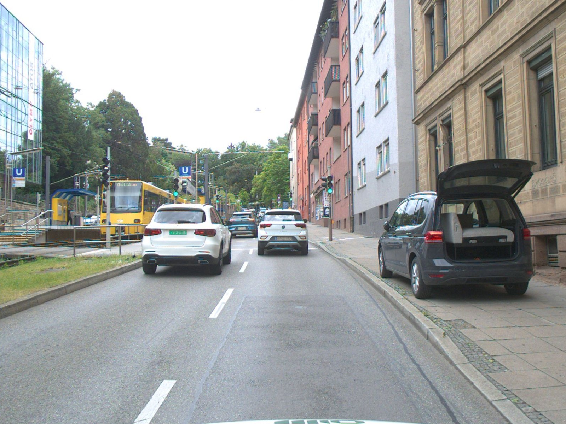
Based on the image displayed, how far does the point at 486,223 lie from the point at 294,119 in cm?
6387

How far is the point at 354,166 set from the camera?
32.2 m

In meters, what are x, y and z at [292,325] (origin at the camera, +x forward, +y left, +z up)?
(7.84, -0.13, -1.49)

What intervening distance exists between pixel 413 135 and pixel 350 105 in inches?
472

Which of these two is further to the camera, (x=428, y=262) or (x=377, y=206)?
(x=377, y=206)

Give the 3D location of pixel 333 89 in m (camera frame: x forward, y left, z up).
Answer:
(38.63, -3.43, 7.93)

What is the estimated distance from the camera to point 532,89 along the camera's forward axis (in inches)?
452

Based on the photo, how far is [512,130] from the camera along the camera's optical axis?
12170 mm

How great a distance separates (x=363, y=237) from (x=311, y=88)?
32.1 meters

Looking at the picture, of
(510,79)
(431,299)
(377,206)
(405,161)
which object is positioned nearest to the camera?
(431,299)

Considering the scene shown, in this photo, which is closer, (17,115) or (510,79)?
(510,79)

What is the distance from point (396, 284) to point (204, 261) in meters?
4.16

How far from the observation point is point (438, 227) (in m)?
8.61

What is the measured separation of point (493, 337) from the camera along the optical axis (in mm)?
6504

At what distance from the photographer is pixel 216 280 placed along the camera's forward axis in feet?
42.5

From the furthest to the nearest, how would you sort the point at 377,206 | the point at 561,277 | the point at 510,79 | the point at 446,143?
the point at 377,206 > the point at 446,143 > the point at 510,79 > the point at 561,277

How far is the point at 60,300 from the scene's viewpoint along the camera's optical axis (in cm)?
981

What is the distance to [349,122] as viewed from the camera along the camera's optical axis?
3392cm

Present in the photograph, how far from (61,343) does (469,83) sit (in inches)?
455

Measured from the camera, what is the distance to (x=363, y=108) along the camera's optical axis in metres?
29.9

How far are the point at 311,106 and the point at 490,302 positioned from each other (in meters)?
48.4

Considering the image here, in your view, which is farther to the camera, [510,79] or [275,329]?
[510,79]

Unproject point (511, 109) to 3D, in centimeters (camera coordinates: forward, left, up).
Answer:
(1220, -492, 211)
